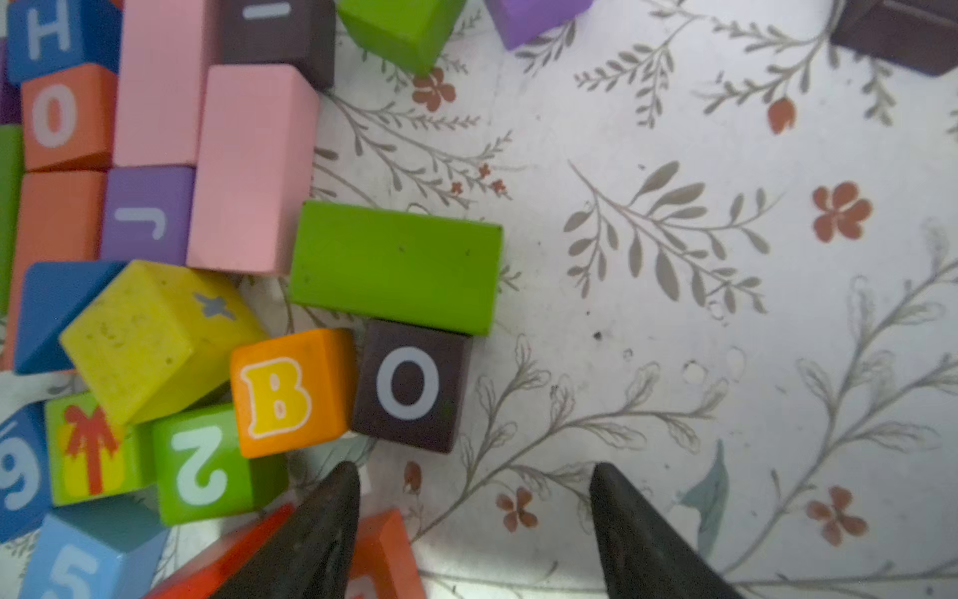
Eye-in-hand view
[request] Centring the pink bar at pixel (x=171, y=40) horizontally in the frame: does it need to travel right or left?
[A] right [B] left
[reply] A
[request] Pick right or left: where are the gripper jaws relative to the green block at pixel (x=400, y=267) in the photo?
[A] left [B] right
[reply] B
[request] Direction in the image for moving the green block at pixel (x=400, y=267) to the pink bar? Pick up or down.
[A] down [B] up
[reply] B
